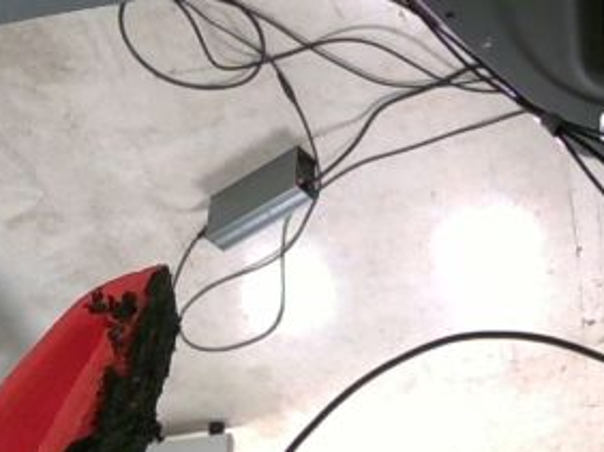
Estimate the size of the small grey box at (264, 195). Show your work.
Physical size ~ 23.6 cm
Edges: (207, 228), (315, 167)
Size in pixels = sqrt((315 - 207)**2 + (228 - 167)**2) = 124 px
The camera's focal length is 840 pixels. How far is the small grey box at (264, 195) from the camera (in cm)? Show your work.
Distance from the camera = focal length * physical size / size in pixels = 840 * 23.6 / 124 = 159.9 cm
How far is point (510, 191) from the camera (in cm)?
169.0
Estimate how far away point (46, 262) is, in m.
1.708
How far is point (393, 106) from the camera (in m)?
1.508
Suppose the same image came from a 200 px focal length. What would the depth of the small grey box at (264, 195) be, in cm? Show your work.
Distance from the camera = focal length * physical size / size in pixels = 200 * 23.6 / 124 = 38.1 cm
